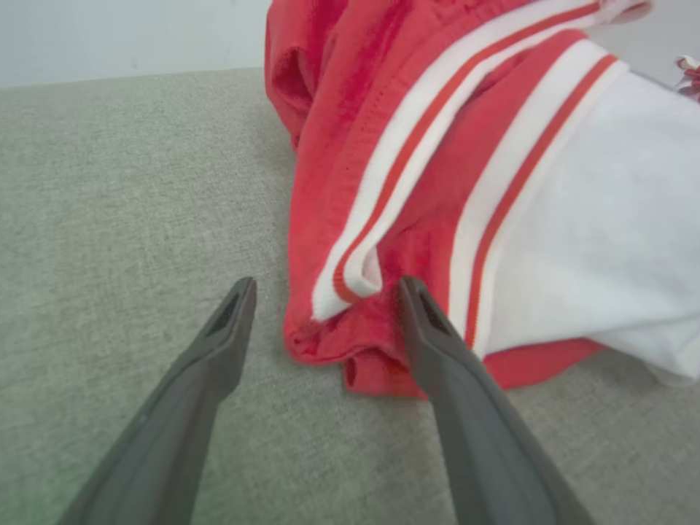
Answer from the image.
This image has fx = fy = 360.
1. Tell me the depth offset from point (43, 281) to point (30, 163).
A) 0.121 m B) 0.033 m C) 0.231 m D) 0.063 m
B
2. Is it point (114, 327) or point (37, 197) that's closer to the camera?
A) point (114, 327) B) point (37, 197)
A
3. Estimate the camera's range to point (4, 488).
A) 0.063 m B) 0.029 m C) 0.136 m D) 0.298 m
A
